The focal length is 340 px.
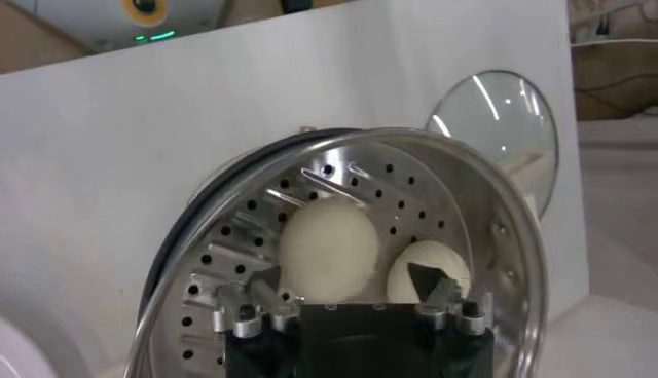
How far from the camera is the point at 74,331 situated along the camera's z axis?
0.338 m

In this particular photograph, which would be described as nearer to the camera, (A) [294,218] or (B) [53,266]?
(A) [294,218]

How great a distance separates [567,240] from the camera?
622mm

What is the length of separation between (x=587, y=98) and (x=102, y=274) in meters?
1.669

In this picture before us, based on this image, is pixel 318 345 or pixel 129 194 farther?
pixel 129 194

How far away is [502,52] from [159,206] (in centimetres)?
51.6

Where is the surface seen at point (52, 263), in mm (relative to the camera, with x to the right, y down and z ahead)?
(-269, 66, 323)

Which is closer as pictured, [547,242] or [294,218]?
[294,218]

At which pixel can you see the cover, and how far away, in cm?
(499, 127), 52.4 cm

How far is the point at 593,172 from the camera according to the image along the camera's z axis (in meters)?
1.162

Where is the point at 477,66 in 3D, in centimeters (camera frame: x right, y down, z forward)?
(21.3, -18.9, 49.2)

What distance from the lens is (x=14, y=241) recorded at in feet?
1.014

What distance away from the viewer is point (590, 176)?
1.150 meters

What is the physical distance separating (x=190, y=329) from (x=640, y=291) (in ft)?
2.706

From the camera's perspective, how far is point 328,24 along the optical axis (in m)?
0.397

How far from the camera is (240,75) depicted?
367 millimetres

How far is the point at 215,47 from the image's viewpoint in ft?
1.160

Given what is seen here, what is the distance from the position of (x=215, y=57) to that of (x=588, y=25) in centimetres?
168.3
